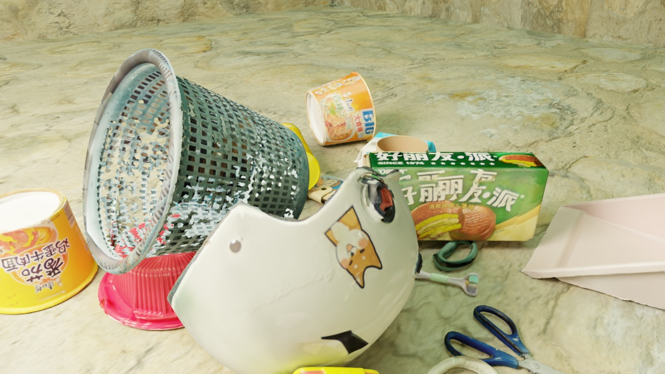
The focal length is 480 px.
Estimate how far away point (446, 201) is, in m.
0.64
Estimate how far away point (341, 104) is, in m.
0.96
